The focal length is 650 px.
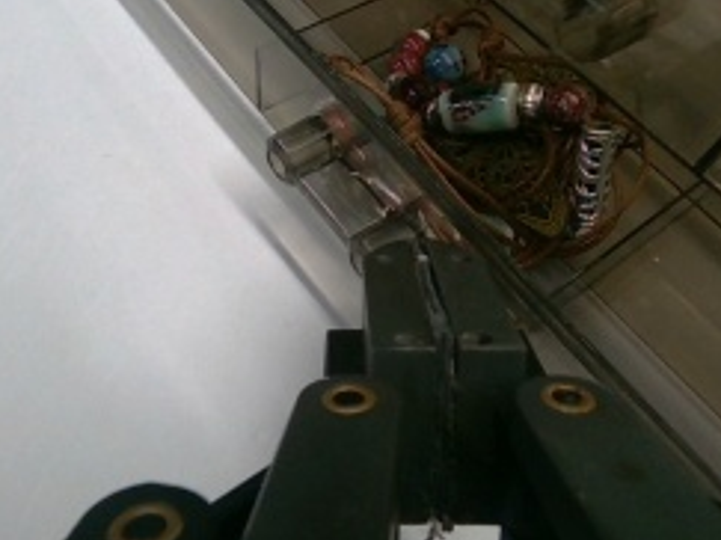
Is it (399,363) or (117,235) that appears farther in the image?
(117,235)

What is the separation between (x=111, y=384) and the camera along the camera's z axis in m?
0.114

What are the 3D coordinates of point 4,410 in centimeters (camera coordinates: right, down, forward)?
(-6.1, 2.4, 11.0)

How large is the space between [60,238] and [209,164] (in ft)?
0.110

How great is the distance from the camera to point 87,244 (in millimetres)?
127

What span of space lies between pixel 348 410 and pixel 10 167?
104 millimetres

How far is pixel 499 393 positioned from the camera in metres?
0.072

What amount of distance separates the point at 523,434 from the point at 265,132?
0.100 metres

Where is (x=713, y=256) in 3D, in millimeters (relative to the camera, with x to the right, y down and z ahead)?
(75, -3, 136)

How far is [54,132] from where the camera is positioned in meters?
0.139

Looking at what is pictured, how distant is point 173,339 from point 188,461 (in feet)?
0.074

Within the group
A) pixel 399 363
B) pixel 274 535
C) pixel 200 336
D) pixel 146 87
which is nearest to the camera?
pixel 274 535

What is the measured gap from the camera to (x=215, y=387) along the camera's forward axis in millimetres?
116

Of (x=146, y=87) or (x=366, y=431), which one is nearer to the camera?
(x=366, y=431)

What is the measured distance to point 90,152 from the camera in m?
0.137

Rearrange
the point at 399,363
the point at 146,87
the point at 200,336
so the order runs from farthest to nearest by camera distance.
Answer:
1. the point at 146,87
2. the point at 200,336
3. the point at 399,363

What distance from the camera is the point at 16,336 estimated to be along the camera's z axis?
0.117 m

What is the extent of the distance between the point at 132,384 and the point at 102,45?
8.5cm

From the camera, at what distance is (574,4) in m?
0.091

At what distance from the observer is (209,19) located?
0.157 meters

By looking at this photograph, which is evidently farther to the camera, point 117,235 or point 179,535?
point 117,235

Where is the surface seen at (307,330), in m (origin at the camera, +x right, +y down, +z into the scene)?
(-0.010, 0.011, 0.122)

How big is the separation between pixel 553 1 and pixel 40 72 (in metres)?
0.115
